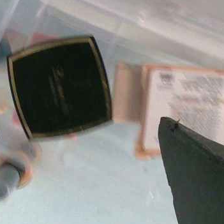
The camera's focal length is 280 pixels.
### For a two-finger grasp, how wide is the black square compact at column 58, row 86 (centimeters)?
6.6 centimeters

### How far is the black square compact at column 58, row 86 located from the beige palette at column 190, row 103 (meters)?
0.094 meters

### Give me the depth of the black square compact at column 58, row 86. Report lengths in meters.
0.186 meters

